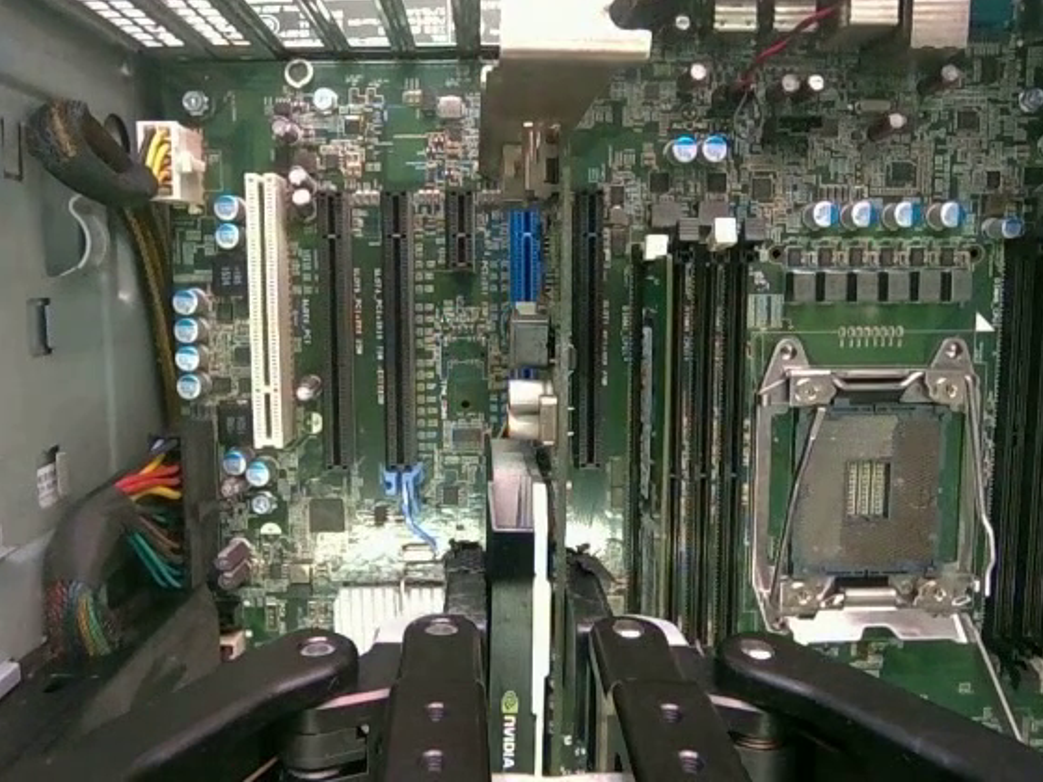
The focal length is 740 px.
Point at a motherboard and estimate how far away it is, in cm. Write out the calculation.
Position in the image: (783, 242)
Opposite edges: (183, 395), (1002, 395)
Size in the image = 1002 − 183 = 819 px
Actual size ≈ 27.2 cm
Depth = focal length × actual size / size in the image = 740 × 27.2 / 819 = 24.6 cm
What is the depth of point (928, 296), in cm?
23.6
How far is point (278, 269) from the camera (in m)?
0.230
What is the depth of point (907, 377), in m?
0.241
